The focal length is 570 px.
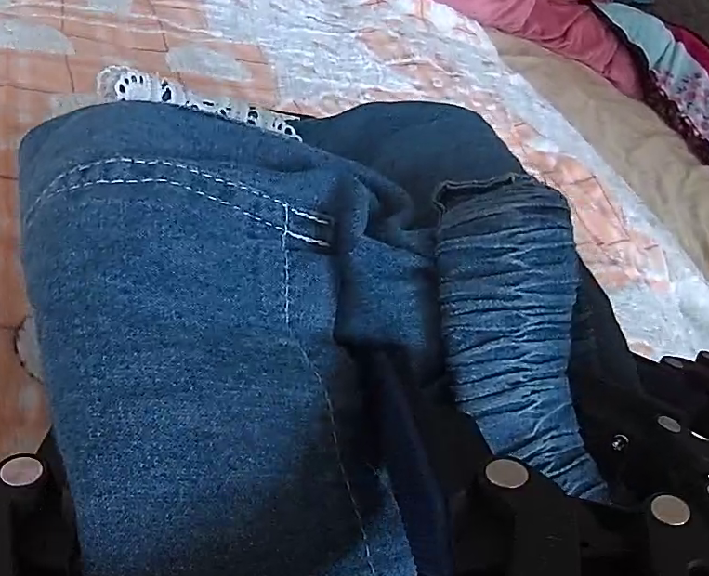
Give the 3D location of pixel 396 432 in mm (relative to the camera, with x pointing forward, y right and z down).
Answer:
(102, 8, 26)

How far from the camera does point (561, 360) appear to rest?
0.135 meters

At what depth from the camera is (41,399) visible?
16.9cm

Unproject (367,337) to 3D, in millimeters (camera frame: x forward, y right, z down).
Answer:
(121, 3, 10)

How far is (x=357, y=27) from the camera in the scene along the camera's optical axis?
549 millimetres

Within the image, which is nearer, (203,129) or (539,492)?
(539,492)

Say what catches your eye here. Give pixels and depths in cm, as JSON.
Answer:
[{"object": "gathered elastic waistband", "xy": [511, 322], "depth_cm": 12.9}, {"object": "folded blue denim pants", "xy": [209, 360], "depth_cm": 9.6}]

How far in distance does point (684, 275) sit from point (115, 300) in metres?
0.526

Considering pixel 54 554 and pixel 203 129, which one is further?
pixel 203 129

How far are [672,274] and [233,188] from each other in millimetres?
471

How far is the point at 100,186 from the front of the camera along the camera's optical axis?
4.13 inches

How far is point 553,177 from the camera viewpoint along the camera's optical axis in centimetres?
46.8

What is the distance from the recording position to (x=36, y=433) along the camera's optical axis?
16.0 cm

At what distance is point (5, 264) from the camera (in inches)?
7.58

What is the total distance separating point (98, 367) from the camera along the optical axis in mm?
84

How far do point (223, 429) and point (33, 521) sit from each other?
0.034 m

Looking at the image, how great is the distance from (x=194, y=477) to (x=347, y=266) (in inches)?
2.40
